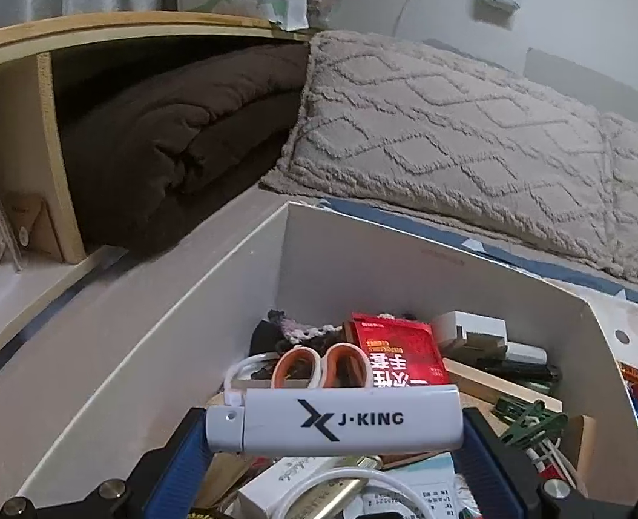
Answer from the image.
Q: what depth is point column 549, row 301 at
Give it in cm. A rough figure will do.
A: It's roughly 25 cm from the lens.
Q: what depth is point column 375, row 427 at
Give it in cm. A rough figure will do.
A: It's roughly 10 cm from the lens.
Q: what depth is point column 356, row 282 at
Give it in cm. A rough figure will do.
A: It's roughly 30 cm from the lens.
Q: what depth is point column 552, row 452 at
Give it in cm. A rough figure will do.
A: It's roughly 16 cm from the lens.
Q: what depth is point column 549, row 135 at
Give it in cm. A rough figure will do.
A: It's roughly 59 cm from the lens.
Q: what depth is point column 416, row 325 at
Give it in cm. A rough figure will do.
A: It's roughly 26 cm from the lens.
